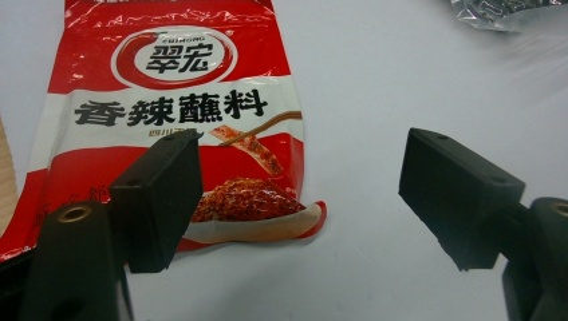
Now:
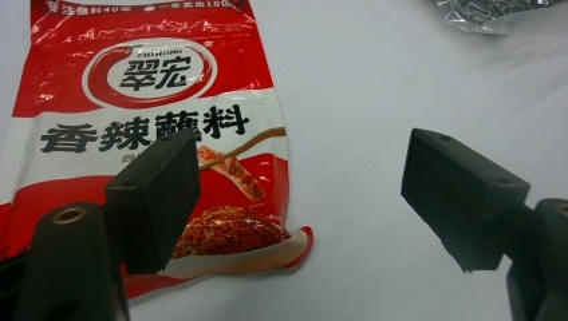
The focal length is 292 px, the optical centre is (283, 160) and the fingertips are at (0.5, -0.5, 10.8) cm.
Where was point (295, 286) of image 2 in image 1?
[308, 257]
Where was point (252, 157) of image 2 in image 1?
[270, 135]
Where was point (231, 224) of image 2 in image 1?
[251, 192]
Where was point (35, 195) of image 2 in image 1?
[70, 162]
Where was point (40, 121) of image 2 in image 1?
[73, 97]
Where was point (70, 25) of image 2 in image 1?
[100, 11]
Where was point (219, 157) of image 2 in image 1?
[238, 135]
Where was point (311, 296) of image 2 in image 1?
[323, 265]
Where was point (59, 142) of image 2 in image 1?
[91, 116]
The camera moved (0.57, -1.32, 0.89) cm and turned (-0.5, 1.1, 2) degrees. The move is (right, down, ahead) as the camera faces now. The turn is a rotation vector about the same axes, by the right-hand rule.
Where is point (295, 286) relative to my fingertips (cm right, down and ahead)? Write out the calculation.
Same point in image 1: (308, 257)
Lens distortion: small
With the camera's turn undone = (308, 257) rotated by (0.5, -1.1, -2) degrees = (306, 253)
Shift in y = 253 - 286 = -33 px
Pixels from centre = 253 - 160 = 93 px
Depth = (focal length × move down - pixels from centre × move ahead) / shift = (292 × (-1.32) - 93 × 0.89) / (-33) = (-385.44 - 82.77) / (-33) = -468.21 / (-33) = 14.2 cm
Right of the camera = (x - centre x) × depth / focal length = (295 - 283) × 14.2 / 292 = 0.6 cm
Down from the camera = (y - centre y) × depth / focal length = (286 - 160) × 14.2 / 292 = 6.1 cm
Offset = (right, down, depth) - fingertips = (0.6, 6.1, 14.2) - (0.5, -0.5, 10.8) = (0.1, 6.6, 3.4) cm
If I closed now, would that point be between the fingertips? no
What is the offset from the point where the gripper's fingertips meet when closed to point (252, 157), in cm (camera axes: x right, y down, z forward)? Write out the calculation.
Same point in image 1: (270, 135)
Lens distortion: small
With the camera's turn undone = (270, 135) rotated by (0.5, -1.1, -2) degrees = (263, 133)
Shift in y = 133 - 157 = -24 px
Pixels from centre = 133 - 160 = -27 px
Depth = (focal length × move down - pixels from centre × move ahead) / shift = (292 × (-1.32) - (-27) × 0.89) / (-24) = (-385.44 - (-24.03)) / (-24) = -361.41 / (-24) = 15.1 cm
Right of the camera = (x - centre x) × depth / focal length = (252 - 283) × 15.1 / 292 = -1.6 cm
Down from the camera = (y - centre y) × depth / focal length = (157 - 160) × 15.1 / 292 = -0.2 cm
Offset = (right, down, depth) - fingertips = (-1.6, -0.2, 15.1) - (0.5, -0.5, 10.8) = (-2.1, 0.3, 4.3) cm
If I closed now, would that point be between the fingertips? no
